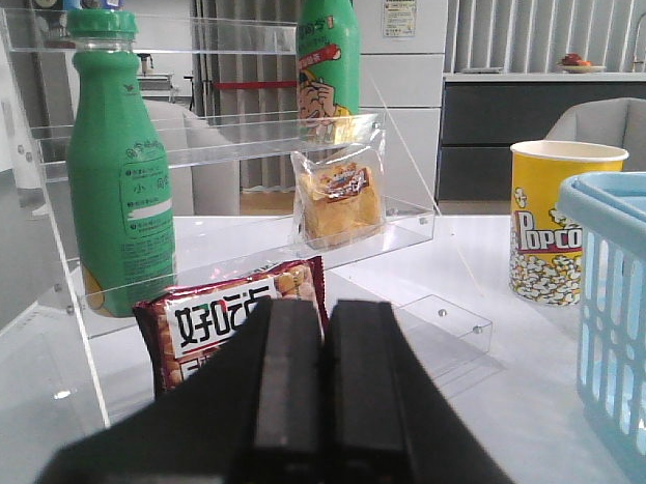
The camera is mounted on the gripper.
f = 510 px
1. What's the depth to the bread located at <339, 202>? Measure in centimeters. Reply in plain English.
It's roughly 45.8 cm from the lens.
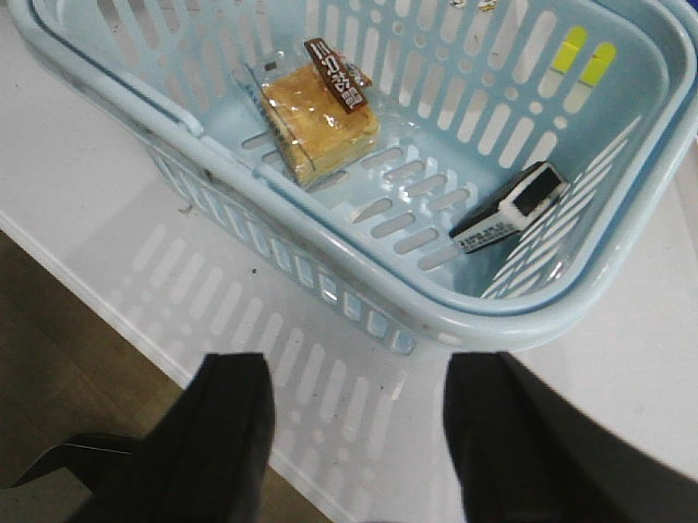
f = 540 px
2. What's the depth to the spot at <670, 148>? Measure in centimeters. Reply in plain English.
It's roughly 24.0 cm from the lens.
